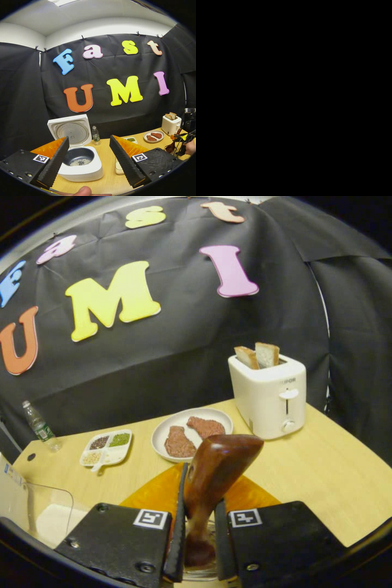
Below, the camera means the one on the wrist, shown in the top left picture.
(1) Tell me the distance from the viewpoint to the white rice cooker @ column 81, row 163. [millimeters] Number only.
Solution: 373
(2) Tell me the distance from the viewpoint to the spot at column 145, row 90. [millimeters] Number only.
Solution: 771
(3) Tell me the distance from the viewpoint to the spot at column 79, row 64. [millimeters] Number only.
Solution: 851
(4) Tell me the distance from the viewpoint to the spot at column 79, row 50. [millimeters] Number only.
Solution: 840
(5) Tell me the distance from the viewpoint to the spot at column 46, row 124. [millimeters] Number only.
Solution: 769
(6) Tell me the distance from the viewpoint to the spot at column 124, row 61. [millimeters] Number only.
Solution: 785
